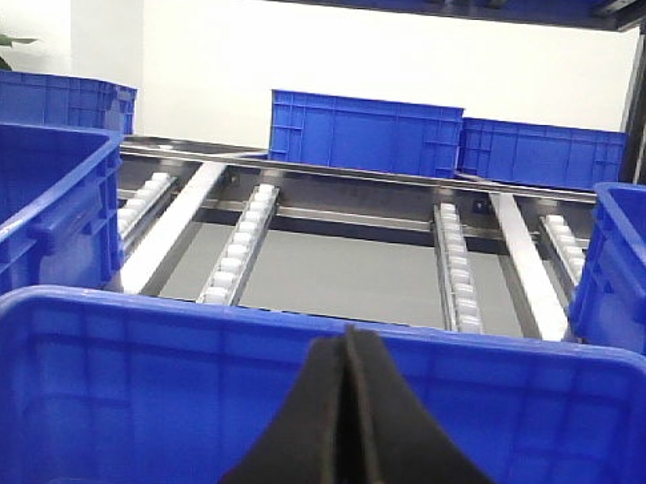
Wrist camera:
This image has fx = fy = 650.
Would you say pixel [315, 209] sits under 21 inches away from the camera?
(1) No
(2) Yes
1
If I'm looking through this camera, how far away is pixel [433, 184]?
(1) 39.8 inches
(2) 21.4 inches
1
Work out how far pixel [196, 158] is from the camera's viewpoint.
(1) 40.7 inches
(2) 108.2 inches
(3) 66.4 inches
(4) 25.0 inches
1
what's the gap in depth from pixel [87, 343] to pixel [549, 291]
(1) 45.0 inches
(2) 6.6 inches
(3) 23.7 inches
(4) 12.5 inches
4
